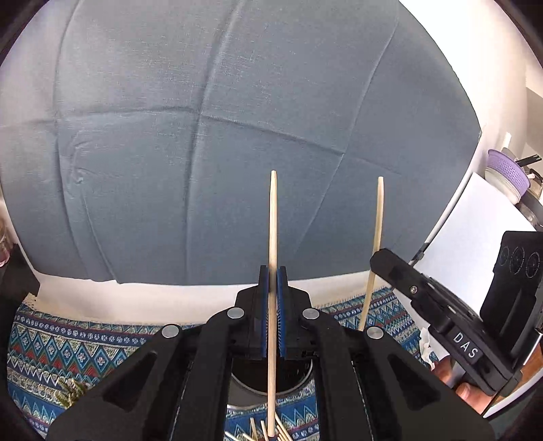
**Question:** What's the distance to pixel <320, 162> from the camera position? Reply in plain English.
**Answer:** The z-distance from the camera to pixel <320, 162> is 287 mm.

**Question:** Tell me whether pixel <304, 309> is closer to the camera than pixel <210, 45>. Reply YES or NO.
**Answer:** YES

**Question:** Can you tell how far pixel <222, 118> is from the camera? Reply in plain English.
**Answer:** Relative to the camera, pixel <222, 118> sits at a depth of 209 mm.

